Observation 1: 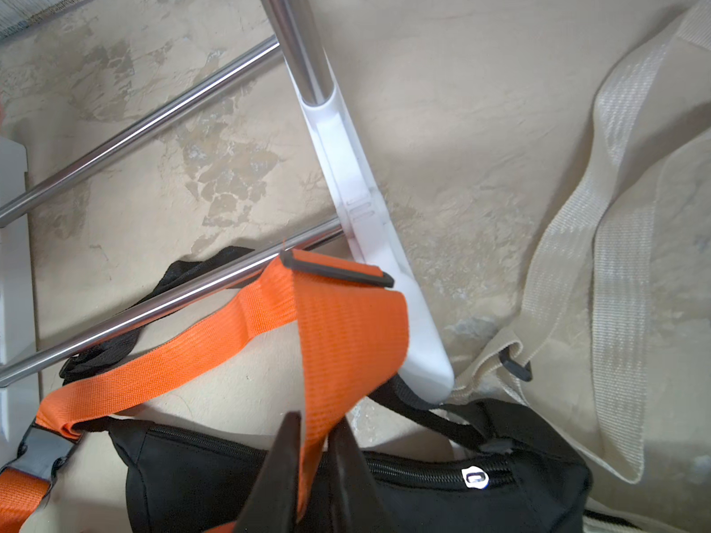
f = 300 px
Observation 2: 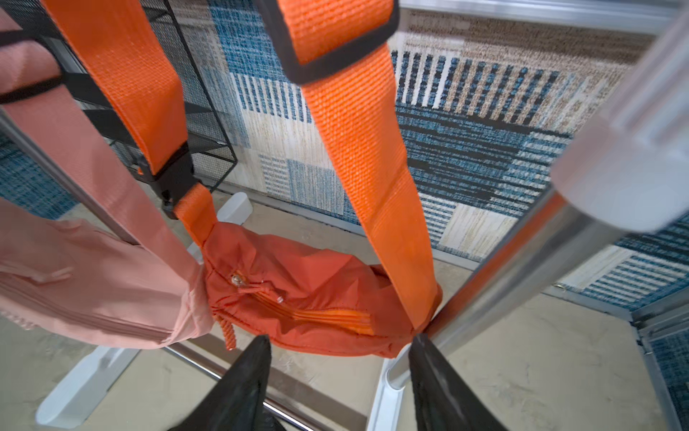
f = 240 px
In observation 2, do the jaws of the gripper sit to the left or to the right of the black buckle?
right
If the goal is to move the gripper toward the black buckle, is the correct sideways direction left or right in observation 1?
right
